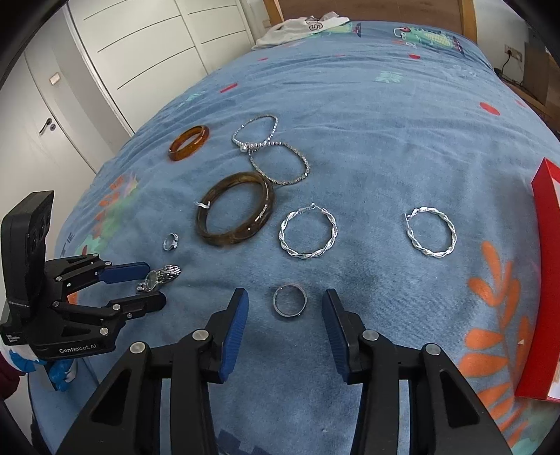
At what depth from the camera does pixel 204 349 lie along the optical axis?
0.214 ft

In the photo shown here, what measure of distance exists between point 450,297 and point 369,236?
0.214 ft

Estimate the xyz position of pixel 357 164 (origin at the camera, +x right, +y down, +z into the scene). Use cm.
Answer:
(6.4, -5.3, 16.6)

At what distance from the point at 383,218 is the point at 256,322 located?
0.106 meters

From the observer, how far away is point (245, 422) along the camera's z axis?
0.086 m

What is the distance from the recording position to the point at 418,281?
0.339 ft

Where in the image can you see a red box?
(545, 280)

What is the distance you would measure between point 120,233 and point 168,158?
5.37 inches

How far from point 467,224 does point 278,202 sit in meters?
0.147

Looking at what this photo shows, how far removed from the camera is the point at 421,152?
158mm

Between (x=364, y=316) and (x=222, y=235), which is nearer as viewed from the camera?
(x=364, y=316)

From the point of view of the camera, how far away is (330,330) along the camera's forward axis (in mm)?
89

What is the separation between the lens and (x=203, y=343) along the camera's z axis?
6.6 cm

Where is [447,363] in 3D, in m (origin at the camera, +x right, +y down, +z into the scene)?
(0.058, 0.046, 0.046)

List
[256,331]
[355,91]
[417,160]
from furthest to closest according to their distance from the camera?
[355,91] → [417,160] → [256,331]

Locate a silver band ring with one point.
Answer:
(290,300)

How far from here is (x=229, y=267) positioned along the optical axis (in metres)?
0.150

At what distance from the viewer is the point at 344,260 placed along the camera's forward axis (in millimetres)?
125

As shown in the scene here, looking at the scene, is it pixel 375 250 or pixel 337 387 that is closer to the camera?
pixel 337 387
